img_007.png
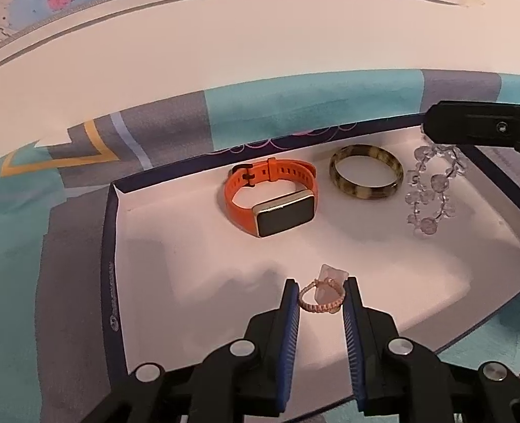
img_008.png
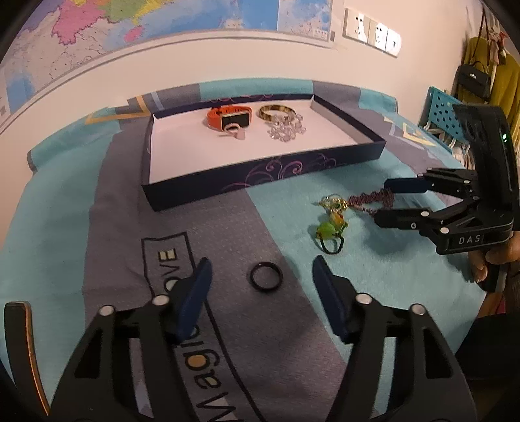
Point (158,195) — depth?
About 0.151 m.
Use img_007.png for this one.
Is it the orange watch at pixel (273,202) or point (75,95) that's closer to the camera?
The orange watch at pixel (273,202).
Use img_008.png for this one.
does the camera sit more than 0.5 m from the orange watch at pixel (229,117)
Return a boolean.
False
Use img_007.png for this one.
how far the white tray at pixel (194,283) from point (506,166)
About 0.311 m.
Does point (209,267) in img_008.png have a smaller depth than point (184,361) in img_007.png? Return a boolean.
True
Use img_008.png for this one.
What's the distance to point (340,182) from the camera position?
About 0.205 m.
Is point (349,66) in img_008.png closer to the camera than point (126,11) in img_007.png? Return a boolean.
False
